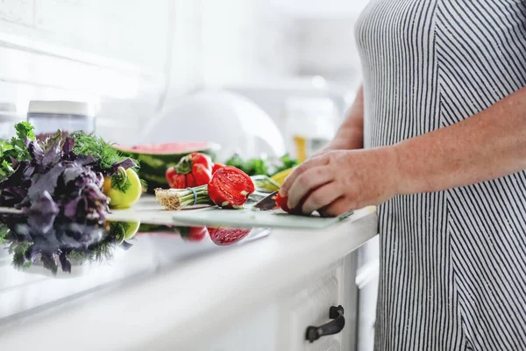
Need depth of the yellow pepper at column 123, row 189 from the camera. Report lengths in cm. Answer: The camera is 140.5 cm from the yellow pepper at column 123, row 189.
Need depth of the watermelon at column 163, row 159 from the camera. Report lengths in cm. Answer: The camera is 172.4 cm from the watermelon at column 163, row 159.
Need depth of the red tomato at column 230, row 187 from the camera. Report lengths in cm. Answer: The camera is 142.1 cm from the red tomato at column 230, row 187.
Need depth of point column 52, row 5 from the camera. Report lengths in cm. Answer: The camera is 180.2 cm from point column 52, row 5.
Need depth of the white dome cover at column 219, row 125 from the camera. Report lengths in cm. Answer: The camera is 201.8 cm from the white dome cover at column 219, row 125.
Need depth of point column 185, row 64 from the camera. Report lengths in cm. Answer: The camera is 255.1 cm from point column 185, row 64.
